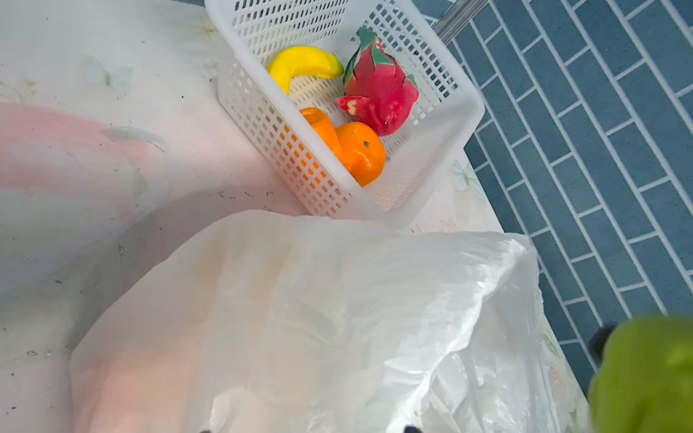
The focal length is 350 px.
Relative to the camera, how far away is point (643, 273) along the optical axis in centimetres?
58.3

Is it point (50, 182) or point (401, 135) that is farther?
point (401, 135)

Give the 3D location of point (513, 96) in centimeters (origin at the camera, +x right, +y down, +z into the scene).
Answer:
(29.6, -19.9, 67.8)

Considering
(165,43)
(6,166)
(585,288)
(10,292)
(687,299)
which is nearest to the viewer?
(10,292)

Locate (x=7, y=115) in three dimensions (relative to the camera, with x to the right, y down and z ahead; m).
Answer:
(-0.274, -0.077, 0.256)

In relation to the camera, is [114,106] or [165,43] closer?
[114,106]

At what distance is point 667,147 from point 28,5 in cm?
78.6

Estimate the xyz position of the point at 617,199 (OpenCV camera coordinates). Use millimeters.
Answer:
(415, -23, 594)

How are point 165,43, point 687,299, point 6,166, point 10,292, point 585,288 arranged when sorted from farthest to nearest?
point 585,288 > point 687,299 > point 165,43 > point 6,166 > point 10,292

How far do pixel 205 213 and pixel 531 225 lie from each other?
596mm

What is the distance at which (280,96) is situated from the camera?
29.4cm

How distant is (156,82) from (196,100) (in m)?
0.042

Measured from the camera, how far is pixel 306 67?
0.452m

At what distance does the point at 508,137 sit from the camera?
69.4cm

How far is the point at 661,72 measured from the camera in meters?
0.544

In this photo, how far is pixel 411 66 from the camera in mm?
546

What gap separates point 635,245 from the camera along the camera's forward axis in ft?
1.924

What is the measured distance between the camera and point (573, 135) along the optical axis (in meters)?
0.623

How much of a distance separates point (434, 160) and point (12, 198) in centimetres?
39.7

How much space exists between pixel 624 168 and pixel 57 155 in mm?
729

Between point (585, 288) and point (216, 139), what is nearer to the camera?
point (216, 139)

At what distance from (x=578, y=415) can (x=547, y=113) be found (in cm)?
46.2

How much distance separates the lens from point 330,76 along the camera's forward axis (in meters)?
0.494
